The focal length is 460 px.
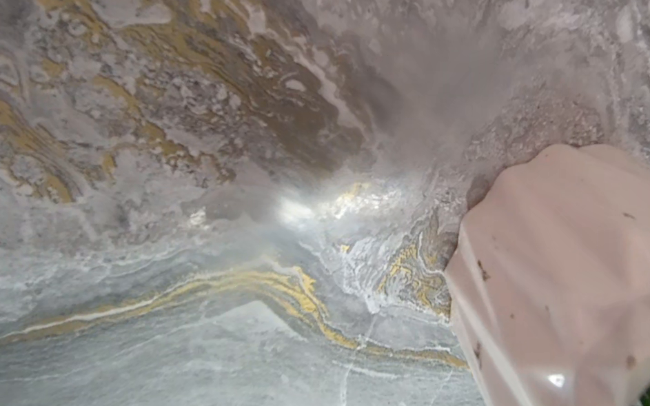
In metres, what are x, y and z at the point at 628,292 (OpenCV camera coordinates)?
(0.063, 0.018, 0.086)

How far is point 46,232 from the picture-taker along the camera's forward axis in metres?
0.145

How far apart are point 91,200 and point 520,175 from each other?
0.396ft

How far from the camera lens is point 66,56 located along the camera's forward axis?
128mm

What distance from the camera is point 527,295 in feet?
0.348

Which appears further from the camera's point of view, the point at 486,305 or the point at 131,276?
the point at 131,276

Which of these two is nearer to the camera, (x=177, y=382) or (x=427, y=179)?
(x=427, y=179)

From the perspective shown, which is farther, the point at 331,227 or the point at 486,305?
the point at 331,227

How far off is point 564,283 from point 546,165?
0.156ft

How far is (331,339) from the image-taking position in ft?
0.545

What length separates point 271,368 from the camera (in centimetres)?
16.8

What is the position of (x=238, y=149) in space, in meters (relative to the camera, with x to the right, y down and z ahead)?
(-0.022, -0.014, 0.139)

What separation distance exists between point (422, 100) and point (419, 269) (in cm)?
5.5

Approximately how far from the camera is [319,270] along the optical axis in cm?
15.5

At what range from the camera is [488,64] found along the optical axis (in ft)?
0.433

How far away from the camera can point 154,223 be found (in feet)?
0.479

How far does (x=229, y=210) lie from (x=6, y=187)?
5.1 centimetres

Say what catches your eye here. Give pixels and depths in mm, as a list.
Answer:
- orange-flowered gypsophila pot (596, 279): 93 mm
